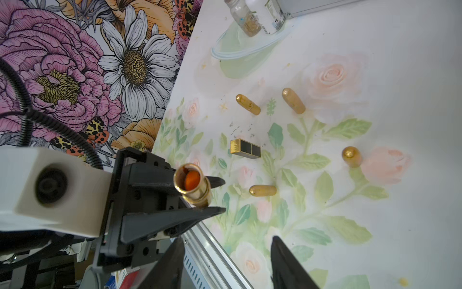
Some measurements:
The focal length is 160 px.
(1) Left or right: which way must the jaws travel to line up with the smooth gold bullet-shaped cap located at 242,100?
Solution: right
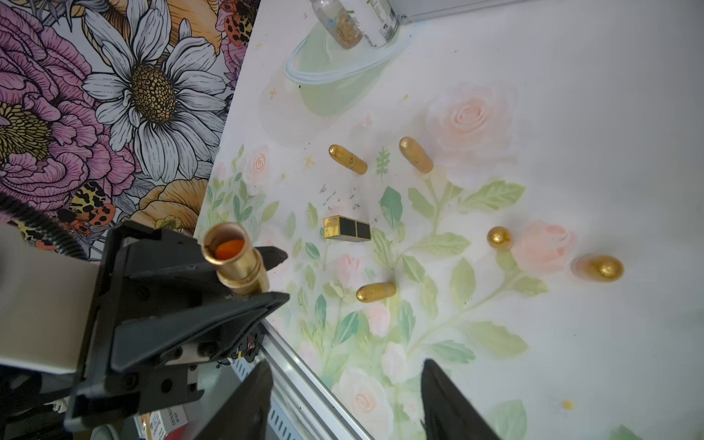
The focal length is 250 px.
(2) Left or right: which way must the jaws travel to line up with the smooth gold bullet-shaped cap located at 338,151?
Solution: left
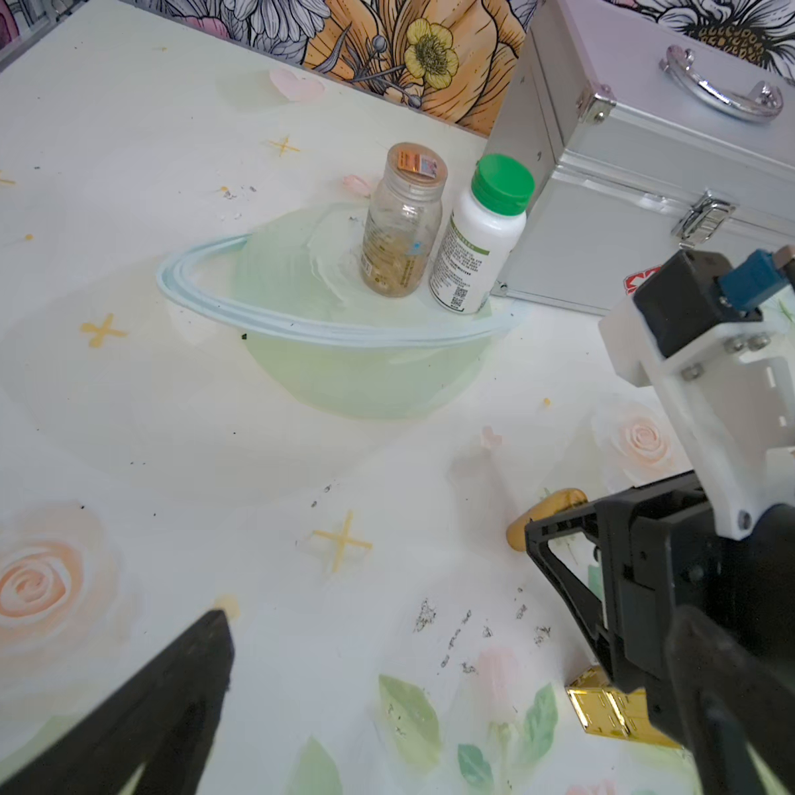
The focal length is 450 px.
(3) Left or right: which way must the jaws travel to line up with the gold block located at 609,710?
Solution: right
